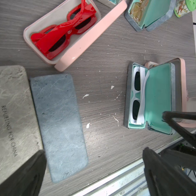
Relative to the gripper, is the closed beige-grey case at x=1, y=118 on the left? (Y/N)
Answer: Y
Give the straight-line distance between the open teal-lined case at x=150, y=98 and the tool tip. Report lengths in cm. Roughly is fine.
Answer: 26 centimeters
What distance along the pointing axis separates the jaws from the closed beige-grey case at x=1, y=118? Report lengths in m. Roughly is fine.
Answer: 0.05 meters
